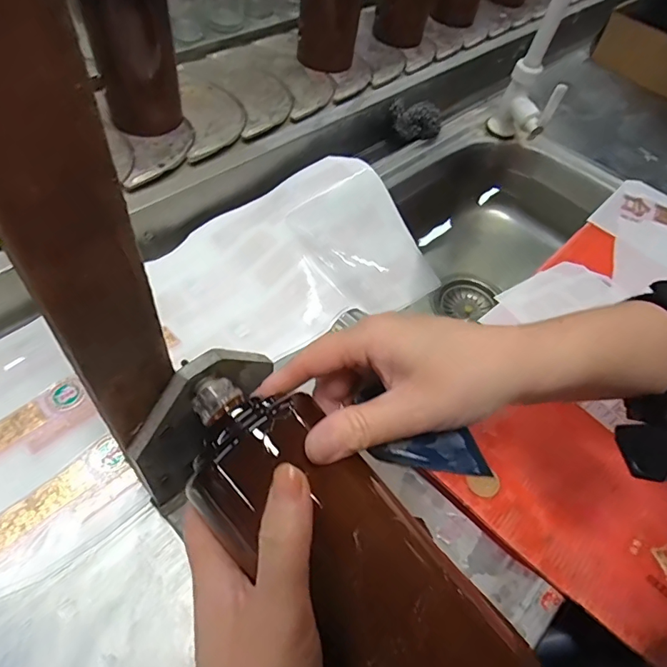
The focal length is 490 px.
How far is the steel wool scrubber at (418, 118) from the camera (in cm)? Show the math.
Edge pixels: (389, 119), (441, 119)
Real size ≈ 6.9 cm
Size in the image = 441 - 389 = 52 px
Distance = focal length × real size / size in the image = 490 × 6.9 / 52 = 65.0 cm
